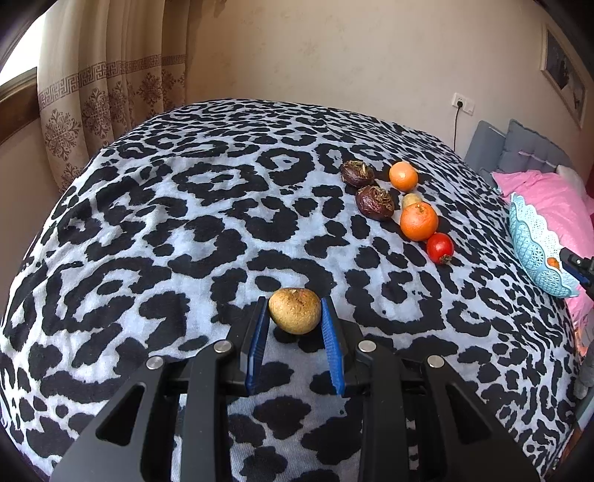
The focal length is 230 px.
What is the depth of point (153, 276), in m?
0.136
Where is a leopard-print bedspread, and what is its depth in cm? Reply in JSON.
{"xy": [219, 204], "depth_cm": 19.5}
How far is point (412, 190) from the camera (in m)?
0.272
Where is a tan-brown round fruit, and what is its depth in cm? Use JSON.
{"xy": [296, 308], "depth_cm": 10.9}
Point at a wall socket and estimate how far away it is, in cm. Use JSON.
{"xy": [454, 101], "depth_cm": 87.1}
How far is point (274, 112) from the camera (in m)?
0.393
